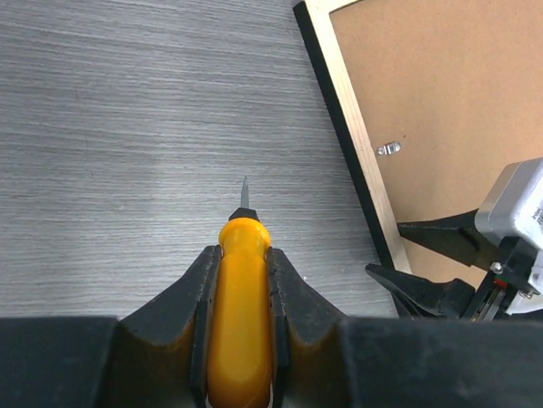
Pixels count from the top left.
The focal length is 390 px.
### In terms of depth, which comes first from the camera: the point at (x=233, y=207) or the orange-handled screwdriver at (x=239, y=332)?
the orange-handled screwdriver at (x=239, y=332)

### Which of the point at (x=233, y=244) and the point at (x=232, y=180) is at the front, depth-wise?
the point at (x=233, y=244)

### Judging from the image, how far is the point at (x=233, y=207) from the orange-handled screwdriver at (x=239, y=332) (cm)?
21.3 centimeters

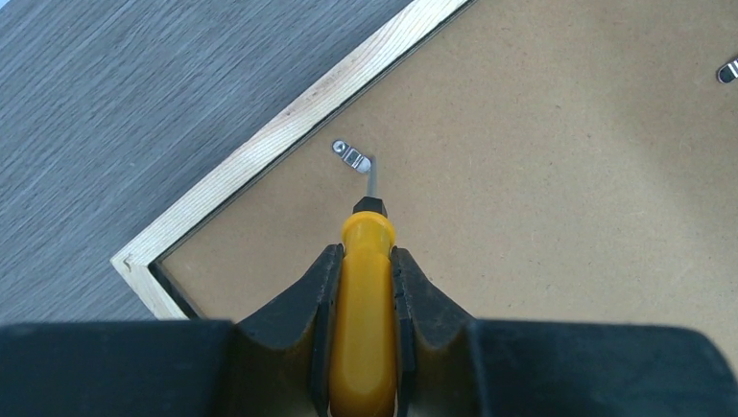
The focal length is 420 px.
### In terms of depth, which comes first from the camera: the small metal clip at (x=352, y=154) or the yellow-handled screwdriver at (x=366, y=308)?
the yellow-handled screwdriver

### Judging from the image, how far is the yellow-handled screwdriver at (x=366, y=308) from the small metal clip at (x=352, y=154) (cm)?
12.4 centimeters

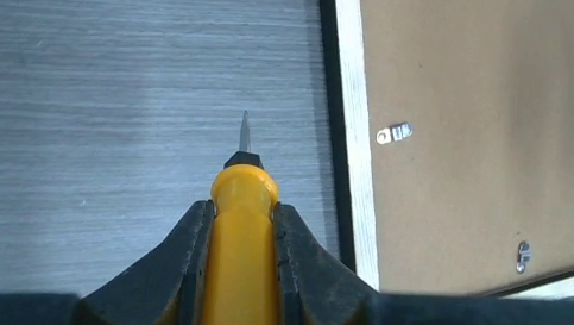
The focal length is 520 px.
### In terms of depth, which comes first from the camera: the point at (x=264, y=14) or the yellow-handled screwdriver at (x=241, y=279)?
the yellow-handled screwdriver at (x=241, y=279)

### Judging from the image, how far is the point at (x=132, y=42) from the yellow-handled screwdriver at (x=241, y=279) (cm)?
19.5 centimeters

